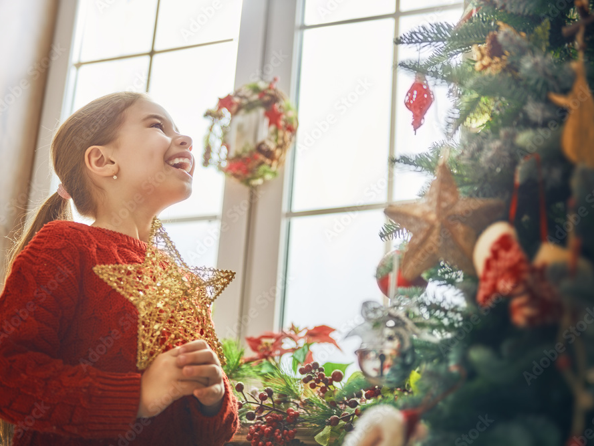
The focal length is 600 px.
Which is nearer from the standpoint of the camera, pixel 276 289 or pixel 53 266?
pixel 53 266

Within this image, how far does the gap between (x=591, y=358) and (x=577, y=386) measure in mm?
26

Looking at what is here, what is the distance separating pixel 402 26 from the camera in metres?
1.67

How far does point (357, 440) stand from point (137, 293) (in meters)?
0.52

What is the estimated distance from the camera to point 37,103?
198 cm

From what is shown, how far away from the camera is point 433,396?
62 centimetres

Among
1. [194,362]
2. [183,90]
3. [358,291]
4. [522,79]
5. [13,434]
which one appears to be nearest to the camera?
[522,79]

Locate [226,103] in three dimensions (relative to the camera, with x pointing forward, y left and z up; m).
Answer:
(1.62, 0.19, 0.32)

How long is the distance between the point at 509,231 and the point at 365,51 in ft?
3.98

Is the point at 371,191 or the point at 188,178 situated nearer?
the point at 188,178

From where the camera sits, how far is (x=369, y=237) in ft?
5.08

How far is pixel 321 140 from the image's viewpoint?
66.1 inches

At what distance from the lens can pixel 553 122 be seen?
0.65 m

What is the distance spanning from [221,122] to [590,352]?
1283 mm

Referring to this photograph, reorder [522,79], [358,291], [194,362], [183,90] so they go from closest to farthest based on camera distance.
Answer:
[522,79] < [194,362] < [358,291] < [183,90]

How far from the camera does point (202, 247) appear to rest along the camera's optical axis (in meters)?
1.68

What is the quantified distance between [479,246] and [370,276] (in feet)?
3.01

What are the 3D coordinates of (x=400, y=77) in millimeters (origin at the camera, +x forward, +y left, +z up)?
(1621, -278, 391)

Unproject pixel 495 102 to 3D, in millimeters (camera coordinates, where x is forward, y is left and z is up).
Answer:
(865, -283, 172)

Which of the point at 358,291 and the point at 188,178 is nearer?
the point at 188,178

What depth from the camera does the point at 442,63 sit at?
3.07 feet

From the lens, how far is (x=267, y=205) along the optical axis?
164 centimetres

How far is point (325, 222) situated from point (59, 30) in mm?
1203
